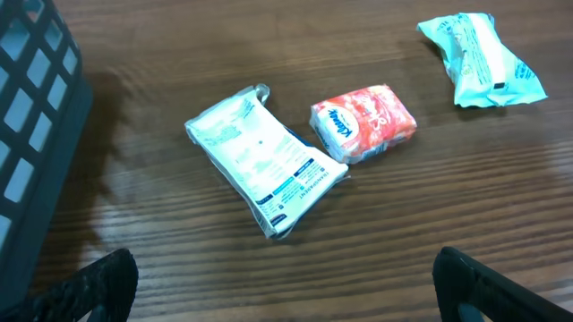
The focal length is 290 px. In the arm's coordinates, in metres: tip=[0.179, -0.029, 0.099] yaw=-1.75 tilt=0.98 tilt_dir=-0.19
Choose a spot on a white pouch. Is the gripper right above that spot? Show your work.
White pouch: at (279, 171)
Spot straight below the gripper: (283, 297)
Offset right in the picture ≈ -0.004 m
Offset up in the picture ≈ 0.082 m
Picture right, in the arm's axes = (cos(yaw), sin(yaw)) = (cos(-1.75), sin(-1.75)) = (-0.178, -0.984)
Picture up, in the arm's axes = (-sin(yaw), cos(yaw)) = (0.984, -0.178)
Move = offset right × picture right + offset up × picture up = -0.004 × (-0.178, -0.984) + 0.082 × (0.984, -0.178) = (0.081, -0.011) m
Goal = tip + move = (0.179, -0.029) + (0.081, -0.011) = (0.260, -0.040) m
Distance to move = √(0.081² + (-0.011)²) = 0.082 m
Lined up (within 0.02 m)? 0.082 ≥ 0.02, so no
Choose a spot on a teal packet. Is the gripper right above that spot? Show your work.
Teal packet: at (496, 81)
Spot straight below the gripper: (283, 297)
Offset right in the picture ≈ 0.181 m
Offset up in the picture ≈ 0.165 m
Picture right, in the arm's axes = (cos(yaw), sin(yaw)) = (cos(-1.75), sin(-1.75)) = (-0.178, -0.984)
Picture up, in the arm's axes = (-sin(yaw), cos(yaw)) = (0.984, -0.178)
Move = offset right × picture right + offset up × picture up = 0.181 × (-0.178, -0.984) + 0.165 × (0.984, -0.178) = (0.130, -0.207) m
Goal = tip + move = (0.179, -0.029) + (0.130, -0.207) = (0.309, -0.236) m
Distance to move = √(0.130² + (-0.207)²) = 0.244 m
Lined up (within 0.02 m)? 0.244 ≥ 0.02, so no
